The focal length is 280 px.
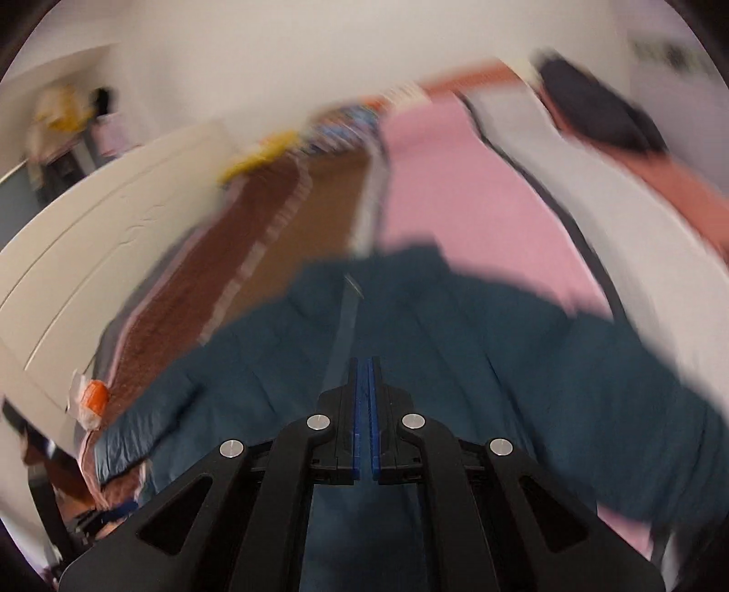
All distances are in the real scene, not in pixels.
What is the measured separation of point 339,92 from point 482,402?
4.885 ft

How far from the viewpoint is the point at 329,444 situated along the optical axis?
7.0cm

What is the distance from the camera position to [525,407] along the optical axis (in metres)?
0.196

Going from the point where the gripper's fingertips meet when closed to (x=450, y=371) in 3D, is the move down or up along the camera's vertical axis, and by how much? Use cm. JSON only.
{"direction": "down", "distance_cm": 3.5}

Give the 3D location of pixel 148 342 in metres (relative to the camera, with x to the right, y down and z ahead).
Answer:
(-0.519, 0.106, 0.527)

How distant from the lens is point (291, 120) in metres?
1.253

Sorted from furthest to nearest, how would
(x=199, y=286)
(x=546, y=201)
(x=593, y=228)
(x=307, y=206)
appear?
(x=307, y=206) > (x=199, y=286) > (x=546, y=201) > (x=593, y=228)

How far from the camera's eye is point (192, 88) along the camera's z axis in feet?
3.535

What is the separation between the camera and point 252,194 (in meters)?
0.995

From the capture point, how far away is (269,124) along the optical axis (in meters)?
1.264

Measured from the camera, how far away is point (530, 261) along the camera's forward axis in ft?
1.211

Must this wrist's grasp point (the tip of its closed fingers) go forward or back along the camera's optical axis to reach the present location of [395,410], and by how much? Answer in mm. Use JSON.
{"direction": "back", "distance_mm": 46}

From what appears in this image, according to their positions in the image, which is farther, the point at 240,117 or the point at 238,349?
the point at 240,117

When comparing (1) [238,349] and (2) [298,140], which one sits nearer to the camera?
(1) [238,349]

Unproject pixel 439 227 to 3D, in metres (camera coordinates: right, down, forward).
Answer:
(0.142, -0.132, 0.501)

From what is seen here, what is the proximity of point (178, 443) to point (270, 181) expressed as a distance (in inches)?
40.77

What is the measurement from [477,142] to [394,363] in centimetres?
88.5

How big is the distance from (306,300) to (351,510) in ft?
0.988

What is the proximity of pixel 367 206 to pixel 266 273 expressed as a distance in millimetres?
284

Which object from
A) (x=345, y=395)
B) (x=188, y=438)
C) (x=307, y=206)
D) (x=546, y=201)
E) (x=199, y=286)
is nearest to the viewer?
(x=345, y=395)

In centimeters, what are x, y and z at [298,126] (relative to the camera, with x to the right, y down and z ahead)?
(-34.6, -92.1, 127.4)

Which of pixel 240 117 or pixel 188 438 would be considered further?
pixel 240 117

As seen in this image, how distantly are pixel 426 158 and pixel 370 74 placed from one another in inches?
28.89

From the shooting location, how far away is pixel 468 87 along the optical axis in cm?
91.9

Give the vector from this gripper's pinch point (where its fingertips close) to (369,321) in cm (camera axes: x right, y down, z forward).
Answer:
(0.7, -0.7, 23.3)

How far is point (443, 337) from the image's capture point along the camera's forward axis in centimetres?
30.1

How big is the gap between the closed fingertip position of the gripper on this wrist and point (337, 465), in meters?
0.068
